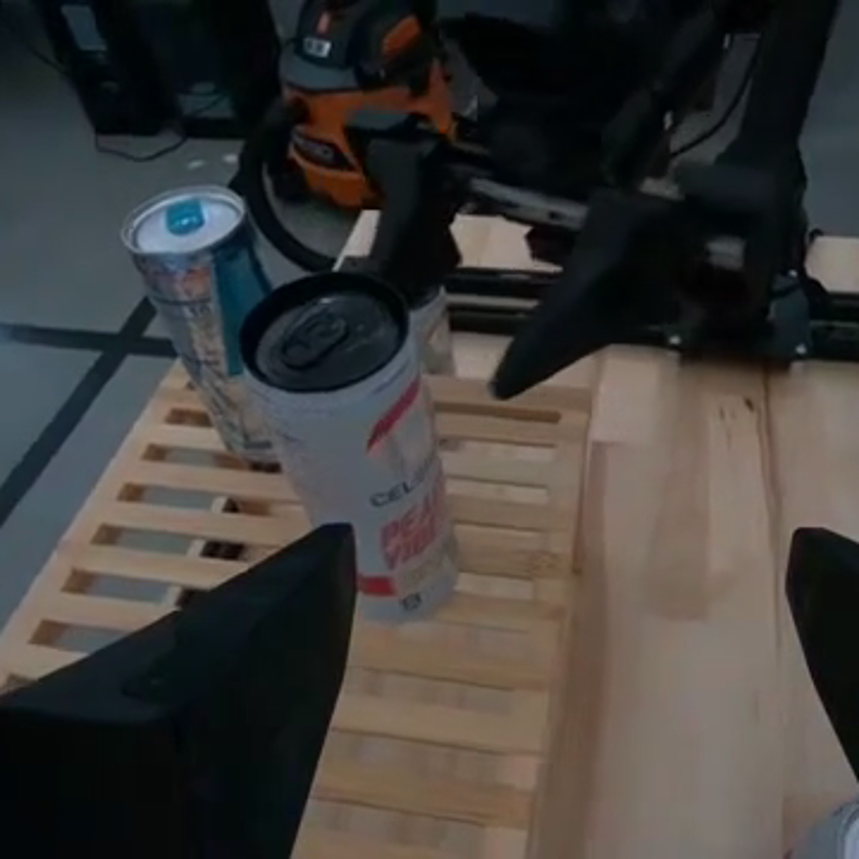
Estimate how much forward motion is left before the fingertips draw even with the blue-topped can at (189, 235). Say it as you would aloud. Nine inches
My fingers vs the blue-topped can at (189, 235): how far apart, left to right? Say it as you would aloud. Left by six inches
